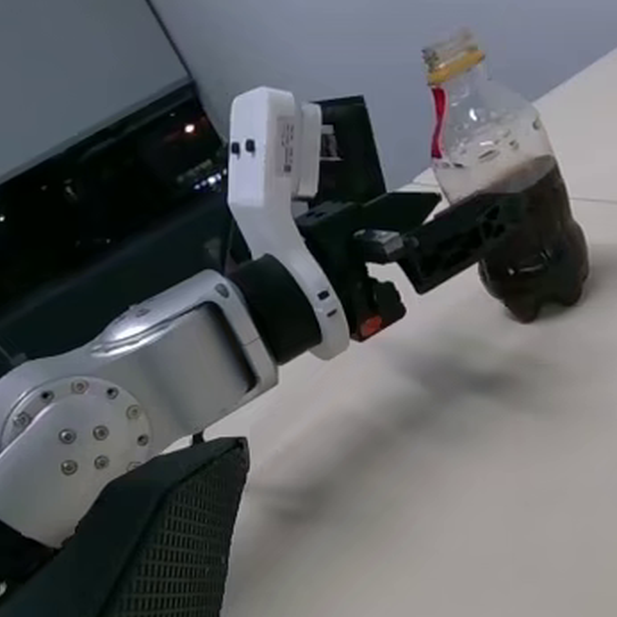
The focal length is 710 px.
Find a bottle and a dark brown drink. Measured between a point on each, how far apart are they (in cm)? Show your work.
Bottle: at (489, 138), depth ≈ 34.9 cm
Dark brown drink: at (541, 268), depth ≈ 37.8 cm
Difference in the image plane ≈ 6.7 cm
Depth difference = 37.8 - 34.9 = 2.9 cm
Straight-line distance = √(difference in the image plane² + depth difference²) = √(6.7² + 2.9²) = 7.3 cm
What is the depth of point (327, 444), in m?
0.389
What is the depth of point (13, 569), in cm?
25.9
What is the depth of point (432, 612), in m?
0.264
